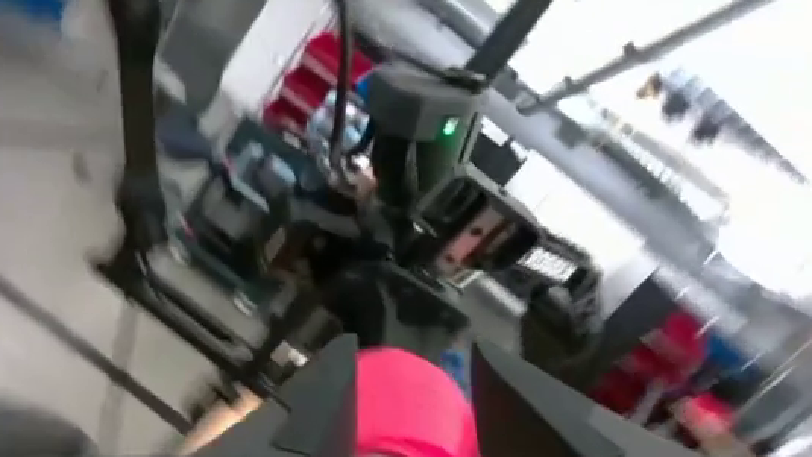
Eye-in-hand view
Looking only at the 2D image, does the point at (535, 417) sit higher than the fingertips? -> No.
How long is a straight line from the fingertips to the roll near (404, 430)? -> Roughly 2.3 inches.
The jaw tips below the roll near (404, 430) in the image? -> No.
